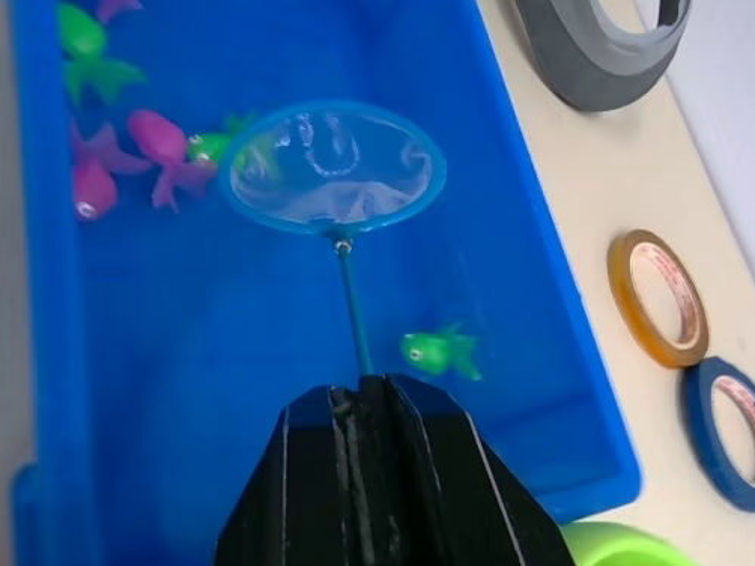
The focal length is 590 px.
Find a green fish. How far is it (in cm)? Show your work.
Pixel: (439, 354)
Endpoints: (403, 352), (473, 352)
Span in pixels = 473 - 403 = 70 px
Real span ≈ 3.0 cm
Distance from the camera = focal length · real span / span in pixels = 590 · 3.0 / 70 = 25.3 cm
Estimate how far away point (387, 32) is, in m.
0.288
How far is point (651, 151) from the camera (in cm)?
47.6
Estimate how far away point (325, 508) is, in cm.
6.1
